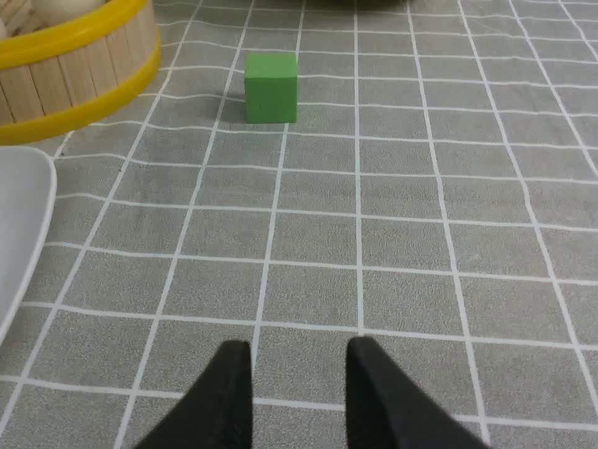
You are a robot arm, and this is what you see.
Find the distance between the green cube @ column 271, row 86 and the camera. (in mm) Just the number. 353
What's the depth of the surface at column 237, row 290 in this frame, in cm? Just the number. 26.9
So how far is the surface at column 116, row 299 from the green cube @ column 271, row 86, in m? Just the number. 0.167
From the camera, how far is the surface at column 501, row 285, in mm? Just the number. 278
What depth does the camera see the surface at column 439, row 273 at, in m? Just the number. 0.282
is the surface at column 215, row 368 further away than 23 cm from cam no
